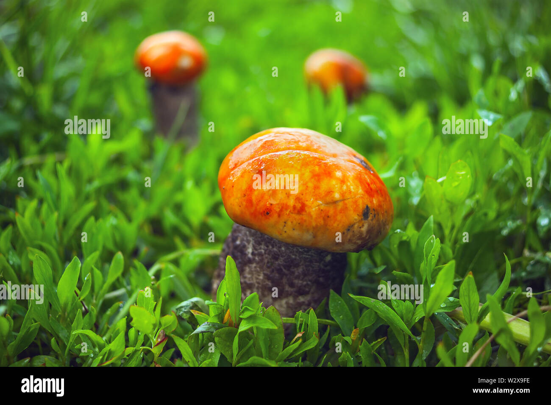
Judging from the image, the mushroom stem seen at x=281, y=271 is about 52 millimetres long.
To grasp the mushroom seen at x=299, y=215, the gripper must open about 67 millimetres.
The longest measurement of the green leaf seen at x=233, y=289 is around 25 millimetres.
